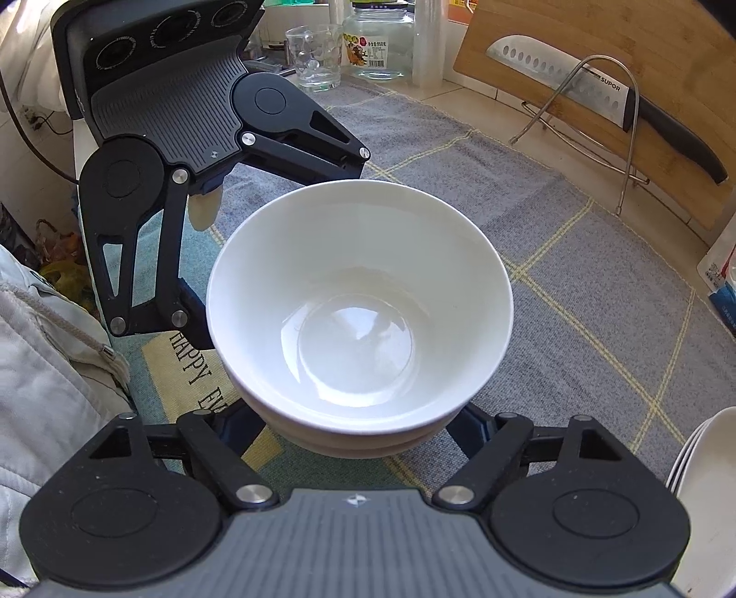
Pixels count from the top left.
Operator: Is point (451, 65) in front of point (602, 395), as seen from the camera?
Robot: no
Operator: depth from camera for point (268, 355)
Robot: around 0.125 meters
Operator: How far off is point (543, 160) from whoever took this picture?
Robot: around 0.310 meters
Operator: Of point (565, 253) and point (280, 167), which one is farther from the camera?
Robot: point (565, 253)
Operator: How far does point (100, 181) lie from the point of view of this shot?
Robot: around 0.106 meters
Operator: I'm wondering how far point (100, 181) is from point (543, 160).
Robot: around 0.393 meters
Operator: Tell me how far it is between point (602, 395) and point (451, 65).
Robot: around 0.500 meters
